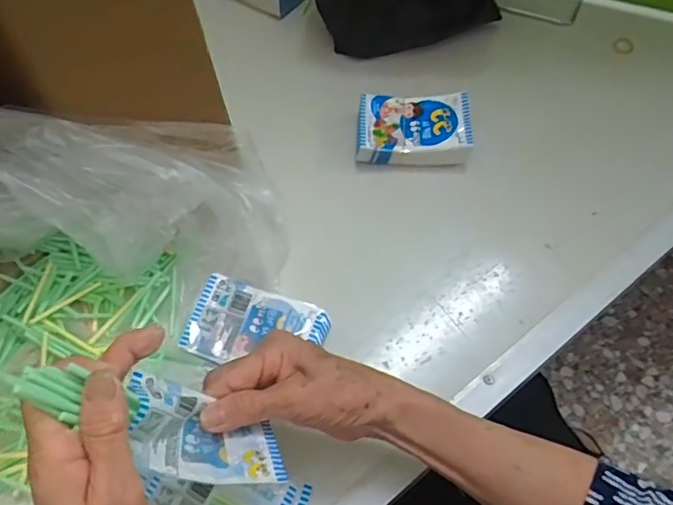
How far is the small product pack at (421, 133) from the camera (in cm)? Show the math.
Endpoints: (356, 131), (472, 128)
Actual size ≈ 11.1 cm
Size in pixels = √((472 - 356)² + (131 - 128)²) = 116 px
Focal length ≈ 560 px
Depth = focal length × actual size / size in pixels = 560 × 11.1 / 116 = 53.6 cm
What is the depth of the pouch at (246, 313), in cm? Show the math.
Endpoints: (196, 301), (324, 342)
Actual size ≈ 11.0 cm
Size in pixels = √((324 - 196)² + (342 - 301)²) = 134 px
Depth = focal length × actual size / size in pixels = 560 × 11.0 / 134 = 46.0 cm
